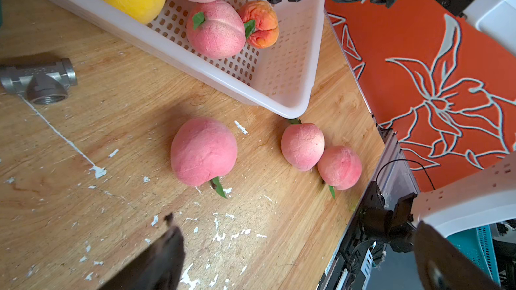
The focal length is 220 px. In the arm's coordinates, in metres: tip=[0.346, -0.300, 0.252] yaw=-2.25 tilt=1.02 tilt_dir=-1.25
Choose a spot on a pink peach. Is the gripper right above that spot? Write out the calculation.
Pink peach: pixel (204, 149)
Where the gripper would land: (161, 210)
Offset right in the picture ≈ 0.016 m
Offset up in the picture ≈ 0.059 m
Picture right, in the arm's axes = (cos(yaw), sin(yaw)) = (cos(-2.25), sin(-2.25)) = (-0.628, -0.778)
Picture up, in the arm's axes = (-sin(yaw), cos(yaw)) = (0.778, -0.628)
Move = offset right × picture right + offset up × picture up = 0.016 × (-0.628, -0.778) + 0.059 × (0.778, -0.628) = (0.036, -0.050) m
Target = tip + move = (0.346, -0.300) + (0.036, -0.050) = (0.382, -0.350) m
Distance to move = √(0.036² + (-0.050)²) = 0.062 m
Lined up (within 0.02 m)? 0.062 ≥ 0.02, so no
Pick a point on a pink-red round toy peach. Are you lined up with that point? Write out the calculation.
Pink-red round toy peach: pixel (302, 138)
Where the gripper would land: (161, 210)
Offset right in the picture ≈ 0.171 m
Offset up in the picture ≈ 0.094 m
Picture right, in the arm's axes = (cos(yaw), sin(yaw)) = (cos(-2.25), sin(-2.25)) = (-0.628, -0.778)
Picture up, in the arm's axes = (-sin(yaw), cos(yaw)) = (0.778, -0.628)
Move = offset right × picture right + offset up × picture up = 0.171 × (-0.628, -0.778) + 0.094 × (0.778, -0.628) = (-0.034, -0.192) m
Target = tip + move = (0.346, -0.300) + (-0.034, -0.192) = (0.312, -0.492) m
Distance to move = √((-0.034)² + (-0.192)²) = 0.195 m
Lined up (within 0.02 m)? 0.195 ≥ 0.02, so no
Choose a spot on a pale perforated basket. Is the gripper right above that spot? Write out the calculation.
Pale perforated basket: pixel (267, 78)
Where the gripper would land: (161, 210)
Offset right in the picture ≈ 0.119 m
Offset up in the picture ≈ 0.187 m
Picture right, in the arm's axes = (cos(yaw), sin(yaw)) = (cos(-2.25), sin(-2.25)) = (-0.628, -0.778)
Picture up, in the arm's axes = (-sin(yaw), cos(yaw)) = (0.778, -0.628)
Move = offset right × picture right + offset up × picture up = 0.119 × (-0.628, -0.778) + 0.187 × (0.778, -0.628) = (0.071, -0.210) m
Target = tip + move = (0.346, -0.300) + (0.071, -0.210) = (0.417, -0.510) m
Distance to move = √(0.071² + (-0.210)²) = 0.222 m
Lined up (within 0.02 m)? 0.222 ≥ 0.02, so no
